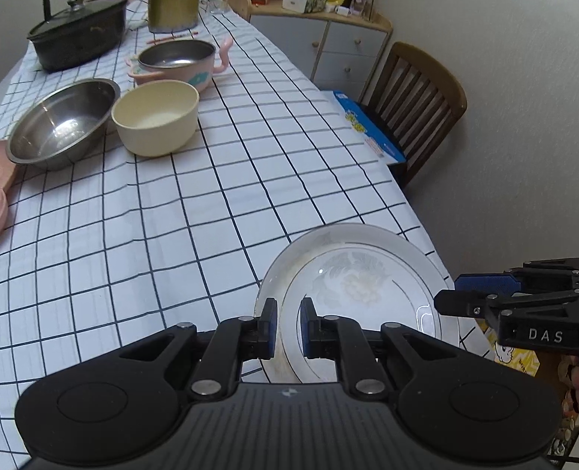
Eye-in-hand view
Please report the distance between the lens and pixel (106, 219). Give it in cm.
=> approx. 25 cm
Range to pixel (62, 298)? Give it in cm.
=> approx. 20 cm
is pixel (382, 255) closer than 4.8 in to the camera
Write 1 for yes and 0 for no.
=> 0
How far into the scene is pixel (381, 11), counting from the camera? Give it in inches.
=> approx. 32 in
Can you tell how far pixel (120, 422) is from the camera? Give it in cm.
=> approx. 4 cm
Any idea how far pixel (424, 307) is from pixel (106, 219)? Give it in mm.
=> approx. 340 mm
